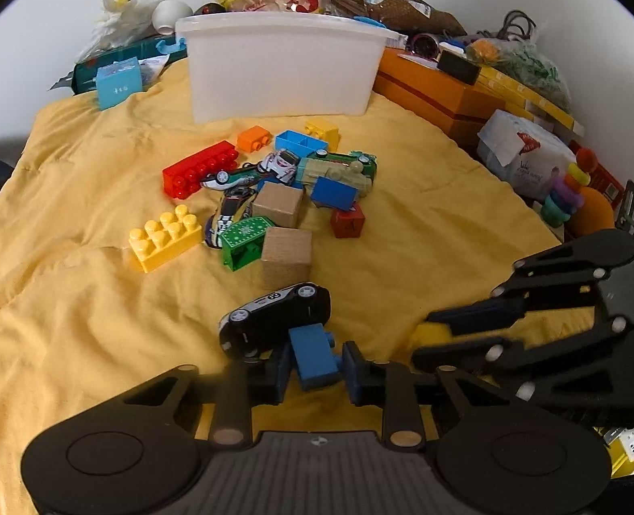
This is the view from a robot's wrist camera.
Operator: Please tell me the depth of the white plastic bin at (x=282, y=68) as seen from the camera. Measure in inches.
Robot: 11.7
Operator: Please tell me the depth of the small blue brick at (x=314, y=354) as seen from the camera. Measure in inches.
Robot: 5.2
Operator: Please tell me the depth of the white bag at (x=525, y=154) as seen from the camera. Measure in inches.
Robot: 11.9
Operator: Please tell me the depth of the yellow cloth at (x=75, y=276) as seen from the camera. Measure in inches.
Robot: 6.1
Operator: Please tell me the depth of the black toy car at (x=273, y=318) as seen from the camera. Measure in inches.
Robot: 5.5
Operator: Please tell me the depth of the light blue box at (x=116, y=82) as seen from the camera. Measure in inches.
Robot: 13.3
